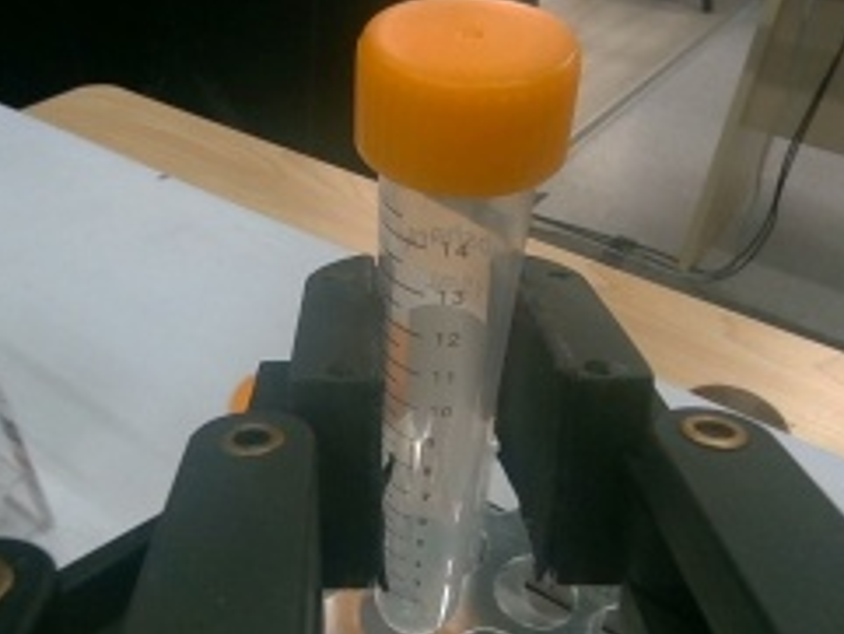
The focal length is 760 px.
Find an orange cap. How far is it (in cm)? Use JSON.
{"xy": [471, 57], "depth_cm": 5.9}
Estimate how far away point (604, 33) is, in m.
2.793
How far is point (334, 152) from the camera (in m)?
1.549
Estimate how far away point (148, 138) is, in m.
0.553
